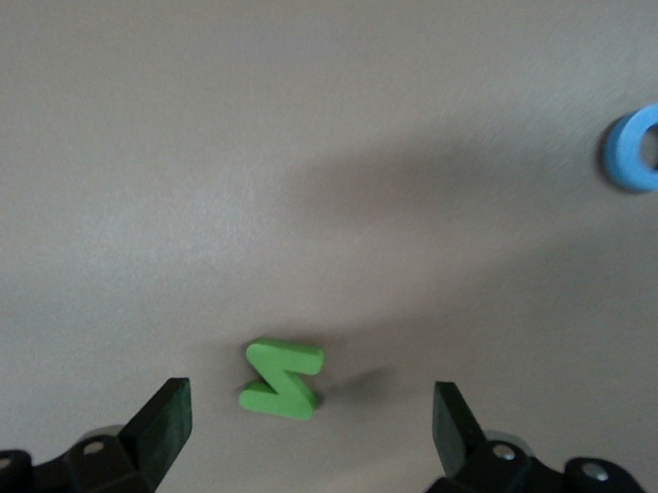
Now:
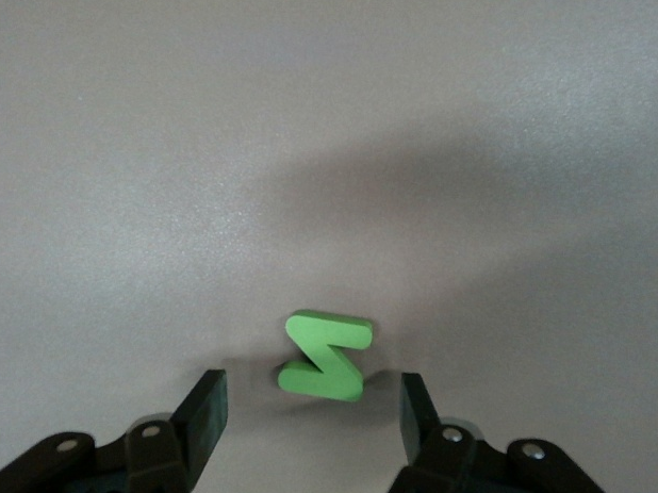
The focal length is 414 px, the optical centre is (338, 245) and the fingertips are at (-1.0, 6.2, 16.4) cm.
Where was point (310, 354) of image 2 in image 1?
[267, 377]
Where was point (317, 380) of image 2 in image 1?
[273, 401]
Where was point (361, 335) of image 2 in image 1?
[313, 363]
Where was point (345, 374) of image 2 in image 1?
[298, 396]
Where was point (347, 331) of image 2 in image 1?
[301, 359]
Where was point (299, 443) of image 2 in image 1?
[258, 453]
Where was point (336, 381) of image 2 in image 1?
[290, 402]
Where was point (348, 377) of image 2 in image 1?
[301, 399]
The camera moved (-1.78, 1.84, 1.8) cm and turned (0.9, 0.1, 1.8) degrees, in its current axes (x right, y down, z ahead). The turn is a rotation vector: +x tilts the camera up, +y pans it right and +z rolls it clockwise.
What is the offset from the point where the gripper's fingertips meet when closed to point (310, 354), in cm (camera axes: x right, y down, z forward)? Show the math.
Same point in image 1: (267, 377)
Lens distortion: small
With the camera's turn undone = (267, 377) rotated by (-0.9, -0.1, -1.8) degrees = (270, 386)
Disparity in x = 270 - 310 = -40 px
Pixels from centre = 270 - 338 = -68 px
Depth = (focal length · move right - pixels from centre · move ahead) / disparity = (414 · (-1.78) - (-68) · 1.8) / (-40) = (-736.92 - (-122.4)) / (-40) = -614.52 / (-40) = 15.4 cm
Right of the camera = (x - centre x) · depth / focal length = (310 - 338) · 15.4 / 414 = -1.0 cm
Down from the camera = (y - centre y) · depth / focal length = (354 - 245) · 15.4 / 414 = 4.1 cm
From the fingertips = (right, down, depth) - fingertips = (-1.0, 4.1, 15.4) - (-1.0, 6.2, 16.4) = (0.0, -2.1, -1.0) cm
Is that point where the fingertips would close? no
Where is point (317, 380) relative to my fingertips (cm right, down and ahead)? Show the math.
Same point in image 1: (273, 401)
Lens distortion: small
With the camera's turn undone = (273, 401) rotated by (-0.9, -0.1, -1.8) degrees = (277, 411)
Disparity in x = 277 - 317 = -40 px
Pixels from centre = 277 - 338 = -61 px
Depth = (focal length · move right - pixels from centre · move ahead) / disparity = (414 · (-1.78) - (-61) · 1.8) / (-40) = (-736.92 - (-109.8)) / (-40) = -627.12 / (-40) = 15.7 cm
Right of the camera = (x - centre x) · depth / focal length = (317 - 338) · 15.7 / 414 = -0.8 cm
Down from the camera = (y - centre y) · depth / focal length = (380 - 245) · 15.7 / 414 = 5.1 cm
From the fingertips = (right, down, depth) - fingertips = (-0.8, 5.1, 15.7) - (-1.0, 6.2, 16.4) = (0.2, -1.1, -0.7) cm
Is that point where the fingertips would close? maybe
